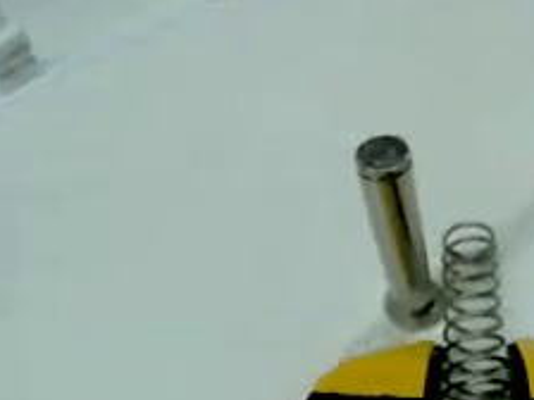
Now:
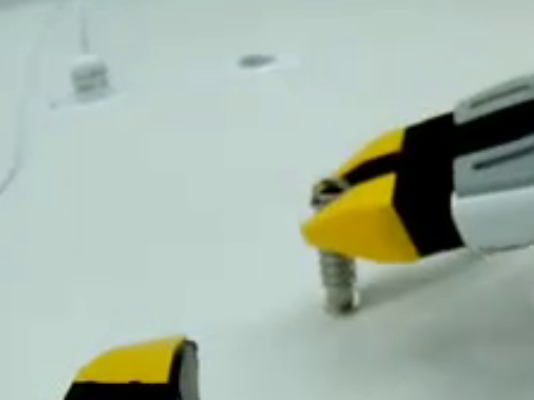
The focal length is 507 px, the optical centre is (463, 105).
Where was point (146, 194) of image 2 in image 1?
[91, 190]
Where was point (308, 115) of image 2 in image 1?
[284, 32]
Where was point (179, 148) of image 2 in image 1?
[127, 115]
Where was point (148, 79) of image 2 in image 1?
[84, 42]
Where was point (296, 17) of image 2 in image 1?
out of view
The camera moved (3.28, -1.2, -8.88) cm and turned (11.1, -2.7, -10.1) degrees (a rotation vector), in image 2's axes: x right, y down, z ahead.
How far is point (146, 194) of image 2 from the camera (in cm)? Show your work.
Match in image 1: (91, 190)
Lens distortion: too large to triangulate
Depth by eye ≈ 26.8 cm
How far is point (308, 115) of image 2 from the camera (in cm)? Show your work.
Match in image 1: (284, 32)
Lens distortion: too large to triangulate
Depth by eye ≈ 38.8 cm
